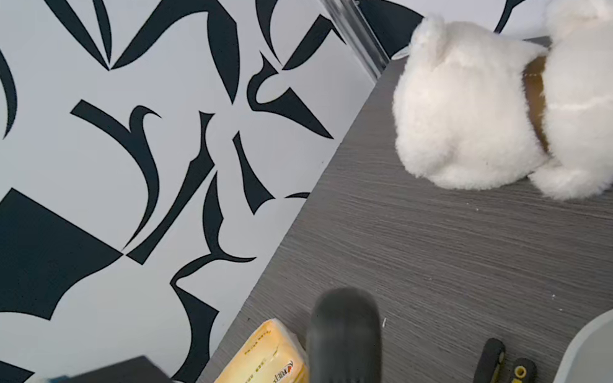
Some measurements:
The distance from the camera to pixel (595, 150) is 29.6 cm.
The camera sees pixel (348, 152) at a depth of 65.0 cm.
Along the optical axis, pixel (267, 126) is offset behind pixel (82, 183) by 12.5 cm.
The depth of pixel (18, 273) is 51.7 cm.
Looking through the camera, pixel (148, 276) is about 59.4 cm away.
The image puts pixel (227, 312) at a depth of 66.0 cm.
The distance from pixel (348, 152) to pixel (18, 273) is 44.2 cm.
